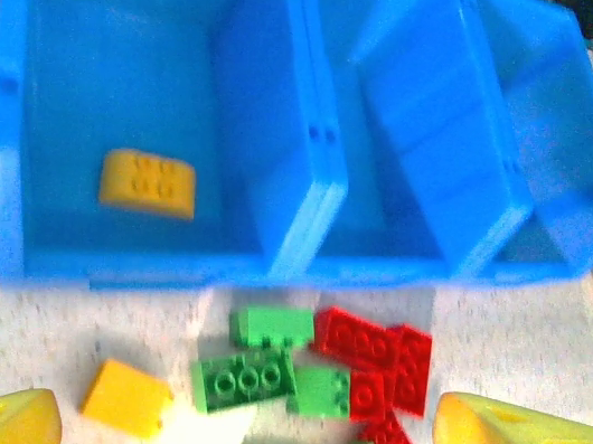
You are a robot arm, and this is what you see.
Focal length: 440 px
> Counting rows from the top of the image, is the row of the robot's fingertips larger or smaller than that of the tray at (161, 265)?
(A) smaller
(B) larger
(B) larger
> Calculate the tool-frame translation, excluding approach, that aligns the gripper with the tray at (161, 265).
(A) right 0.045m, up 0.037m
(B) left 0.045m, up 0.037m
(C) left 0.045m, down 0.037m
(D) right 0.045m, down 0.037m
(C) left 0.045m, down 0.037m
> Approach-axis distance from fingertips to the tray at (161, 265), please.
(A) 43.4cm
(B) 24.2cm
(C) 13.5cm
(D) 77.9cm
(C) 13.5cm
